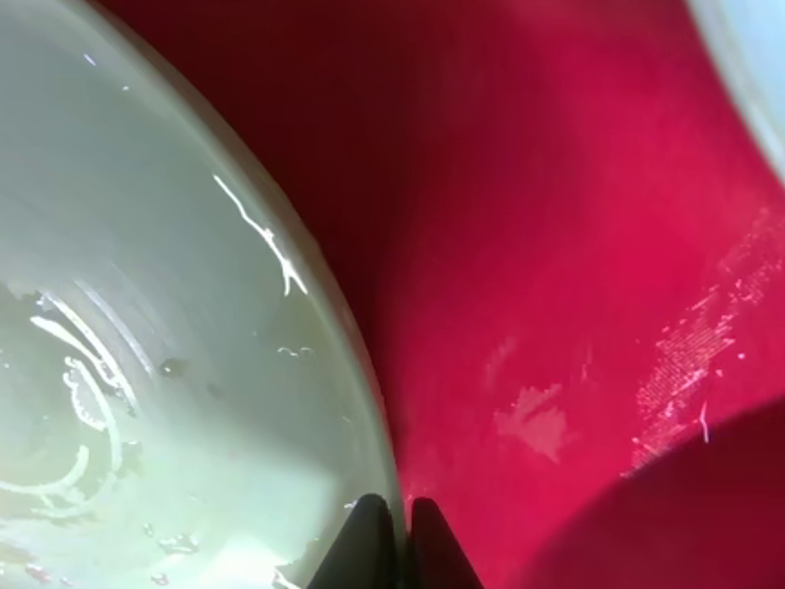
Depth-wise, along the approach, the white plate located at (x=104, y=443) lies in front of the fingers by 2 centimeters.
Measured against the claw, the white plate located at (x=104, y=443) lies left.
